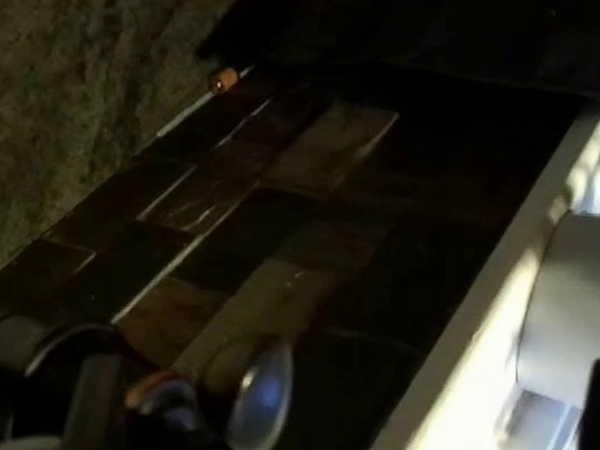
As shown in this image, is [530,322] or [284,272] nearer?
[530,322]

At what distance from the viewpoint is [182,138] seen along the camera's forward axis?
0.560 meters

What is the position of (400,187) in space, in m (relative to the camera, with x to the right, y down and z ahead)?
(0.054, -0.020, 0.481)

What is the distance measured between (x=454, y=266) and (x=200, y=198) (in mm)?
158

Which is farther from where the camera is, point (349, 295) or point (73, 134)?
point (73, 134)

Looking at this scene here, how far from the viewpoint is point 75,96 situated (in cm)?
49.3

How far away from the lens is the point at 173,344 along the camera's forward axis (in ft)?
1.301

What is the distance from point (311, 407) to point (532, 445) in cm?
14.0

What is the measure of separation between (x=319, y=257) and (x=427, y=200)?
7.1cm

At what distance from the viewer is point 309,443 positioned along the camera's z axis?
33.9 cm

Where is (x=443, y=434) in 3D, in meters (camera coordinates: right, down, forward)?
(0.056, 0.083, 0.337)

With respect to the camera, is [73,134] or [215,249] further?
[73,134]

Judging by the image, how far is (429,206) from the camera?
0.464m

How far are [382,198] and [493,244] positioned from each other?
0.230ft

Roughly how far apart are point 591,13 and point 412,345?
224 mm

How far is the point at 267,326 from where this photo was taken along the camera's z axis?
399 mm

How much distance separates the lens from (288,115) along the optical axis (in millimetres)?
567

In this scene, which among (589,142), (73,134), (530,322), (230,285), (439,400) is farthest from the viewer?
(73,134)

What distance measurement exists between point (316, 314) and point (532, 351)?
100mm

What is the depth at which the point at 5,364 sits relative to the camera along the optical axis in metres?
0.235

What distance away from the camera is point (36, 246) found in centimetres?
47.7

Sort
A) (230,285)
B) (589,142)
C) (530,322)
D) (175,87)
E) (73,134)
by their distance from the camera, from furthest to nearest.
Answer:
(175,87), (73,134), (589,142), (230,285), (530,322)

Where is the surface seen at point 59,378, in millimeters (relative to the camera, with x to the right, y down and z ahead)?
(-68, 44, 233)
